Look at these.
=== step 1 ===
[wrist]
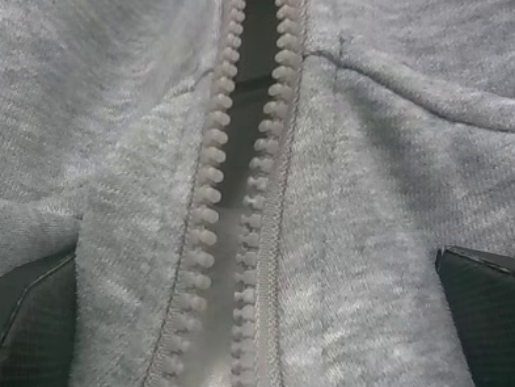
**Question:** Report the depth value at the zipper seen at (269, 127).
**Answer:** 0.094m

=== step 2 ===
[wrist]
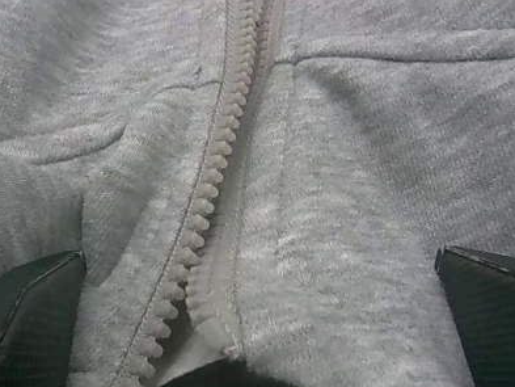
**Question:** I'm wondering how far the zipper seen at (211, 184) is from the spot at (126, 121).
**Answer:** 0.024m

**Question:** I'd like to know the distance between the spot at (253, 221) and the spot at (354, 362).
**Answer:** 0.032m

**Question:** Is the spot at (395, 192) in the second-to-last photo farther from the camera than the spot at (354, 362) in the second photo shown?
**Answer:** yes

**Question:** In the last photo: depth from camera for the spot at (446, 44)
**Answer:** 0.111m

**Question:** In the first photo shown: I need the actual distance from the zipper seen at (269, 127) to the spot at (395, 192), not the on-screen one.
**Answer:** 0.026m

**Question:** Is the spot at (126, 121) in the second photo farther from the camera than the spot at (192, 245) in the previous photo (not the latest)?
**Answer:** yes

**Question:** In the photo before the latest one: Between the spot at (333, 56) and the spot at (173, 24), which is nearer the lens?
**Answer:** the spot at (333, 56)

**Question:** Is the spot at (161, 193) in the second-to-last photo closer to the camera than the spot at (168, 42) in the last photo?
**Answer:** yes

